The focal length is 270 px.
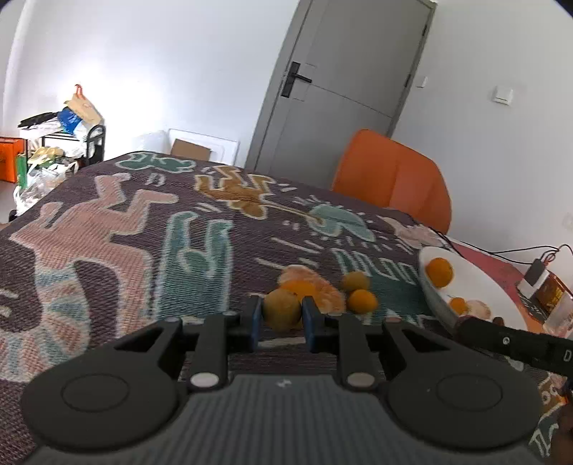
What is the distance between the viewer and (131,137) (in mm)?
1433

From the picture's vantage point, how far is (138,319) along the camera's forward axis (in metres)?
0.161

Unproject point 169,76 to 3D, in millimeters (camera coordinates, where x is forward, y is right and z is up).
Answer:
(1304, -697, 1003)

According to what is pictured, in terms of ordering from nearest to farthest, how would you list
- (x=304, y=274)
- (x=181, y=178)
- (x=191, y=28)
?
(x=304, y=274) < (x=181, y=178) < (x=191, y=28)

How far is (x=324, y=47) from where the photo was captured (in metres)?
1.317

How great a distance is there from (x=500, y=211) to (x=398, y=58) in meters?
1.246

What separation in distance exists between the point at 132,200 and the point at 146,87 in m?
1.528

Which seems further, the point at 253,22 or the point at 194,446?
the point at 253,22

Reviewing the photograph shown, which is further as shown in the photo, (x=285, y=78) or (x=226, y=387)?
(x=285, y=78)

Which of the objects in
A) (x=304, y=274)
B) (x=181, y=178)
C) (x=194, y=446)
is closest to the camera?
(x=194, y=446)

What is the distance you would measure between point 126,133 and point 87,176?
1.504 metres

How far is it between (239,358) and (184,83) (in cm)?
167.1

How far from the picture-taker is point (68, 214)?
0.711 feet

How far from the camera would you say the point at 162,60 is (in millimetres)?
1240

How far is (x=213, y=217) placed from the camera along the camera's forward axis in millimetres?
300

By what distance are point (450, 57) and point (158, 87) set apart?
1792mm

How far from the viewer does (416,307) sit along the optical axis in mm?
274

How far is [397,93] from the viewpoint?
1.507 metres

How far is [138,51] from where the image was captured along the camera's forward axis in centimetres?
116.6

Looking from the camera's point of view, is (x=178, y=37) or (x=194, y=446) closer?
(x=194, y=446)

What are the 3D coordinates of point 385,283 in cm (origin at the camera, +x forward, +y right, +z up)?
(29.7, 12.1, -5.3)

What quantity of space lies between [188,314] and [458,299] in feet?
0.989

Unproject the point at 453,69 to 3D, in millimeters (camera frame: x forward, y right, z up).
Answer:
(1060, 972, 975)
